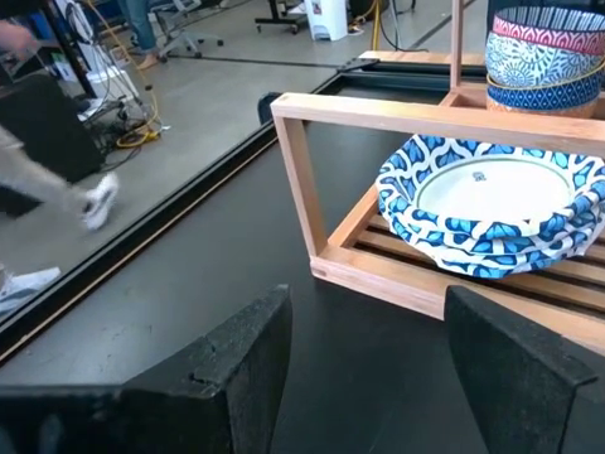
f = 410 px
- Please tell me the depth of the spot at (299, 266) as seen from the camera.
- approx. 0.391 meters
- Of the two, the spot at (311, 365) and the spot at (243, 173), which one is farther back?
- the spot at (243, 173)
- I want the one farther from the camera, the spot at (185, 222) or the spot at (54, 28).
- the spot at (54, 28)
